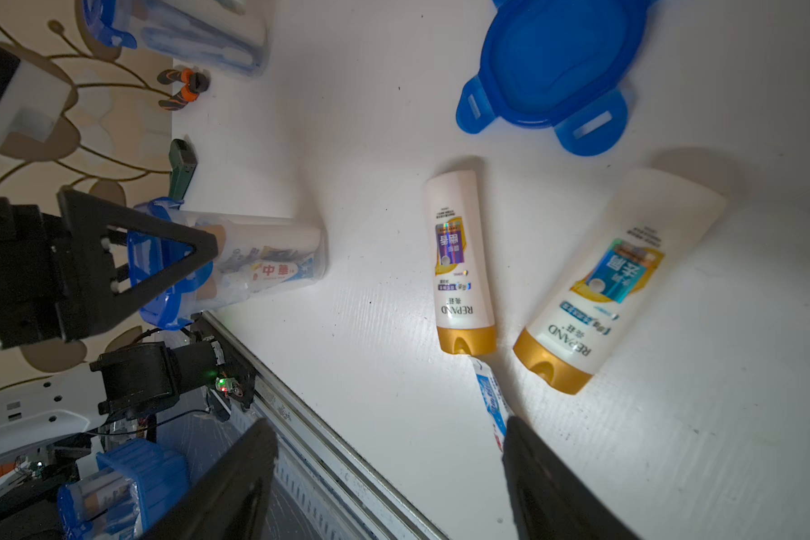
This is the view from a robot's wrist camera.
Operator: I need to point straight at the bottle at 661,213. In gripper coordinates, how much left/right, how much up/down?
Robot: right: 5.0 inches; up: 1.7 inches
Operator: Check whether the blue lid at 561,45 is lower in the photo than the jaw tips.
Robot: no
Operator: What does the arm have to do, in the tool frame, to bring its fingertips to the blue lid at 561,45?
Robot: right: 3.9 inches; up: 4.5 inches; forward: 5.6 inches
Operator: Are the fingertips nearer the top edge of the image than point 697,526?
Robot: yes
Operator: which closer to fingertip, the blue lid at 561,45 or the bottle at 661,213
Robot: bottle
